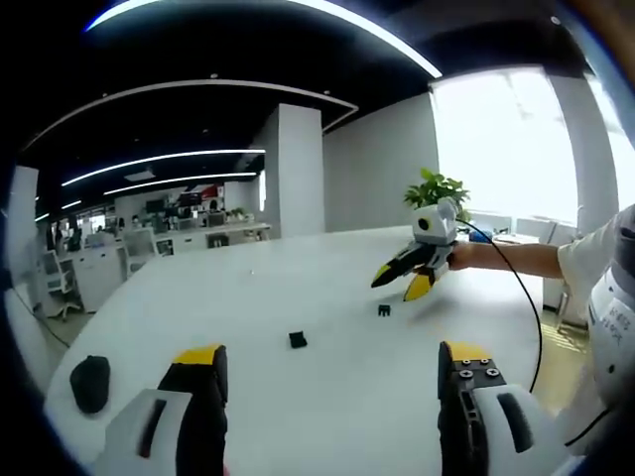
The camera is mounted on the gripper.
Input: What's the distance from my viewpoint to pixel x=429, y=94? Reply in plain English.
Output: The camera is 1.95 m from pixel x=429, y=94.
Input: What's the distance from my viewpoint to pixel x=278, y=214? Reply in plain English.
Output: The camera is 2.92 m from pixel x=278, y=214.
Input: What's the distance from my viewpoint to pixel x=172, y=154? Reply in plain English.
Output: The camera is 3.38 m from pixel x=172, y=154.
